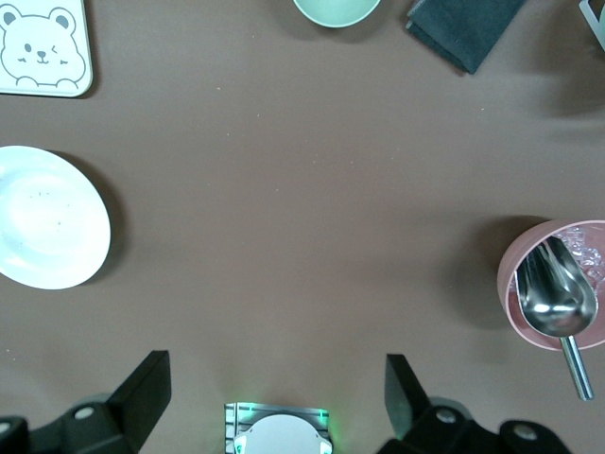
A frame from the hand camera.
(1) What's the range from the camera to the metal scoop seen at (558, 301)?
(1) 512 millimeters
(2) 994 millimeters
Solution: (1)
(2) What's the range from the camera to the spot at (241, 184)?
(1) 555 millimeters
(2) 312 millimeters
Solution: (1)
(3) How far does the camera sit from the spot at (568, 309)?
(1) 232 millimeters
(2) 106 millimeters
(3) 508 millimeters
Solution: (3)
(4) If I'm looking through this camera, how far away is the spot at (200, 65)?
(1) 68 millimeters
(2) 504 millimeters
(3) 132 millimeters
(4) 258 millimeters
Solution: (2)
(5) Check whether the distance from the camera to the spot at (161, 41) is below 200 millimeters.
(1) Yes
(2) No
Solution: (2)
(6) Please report the distance between the lens and the spot at (99, 209).
(1) 544 millimeters
(2) 1130 millimeters
Solution: (1)
(7) Tell me the distance from the viewpoint to the spot at (67, 322).
(1) 1357 millimeters
(2) 641 millimeters
Solution: (2)
(8) How far away does the spot at (467, 325) sit from the point where this was shot?
(1) 622 millimeters
(2) 1010 millimeters
Solution: (1)
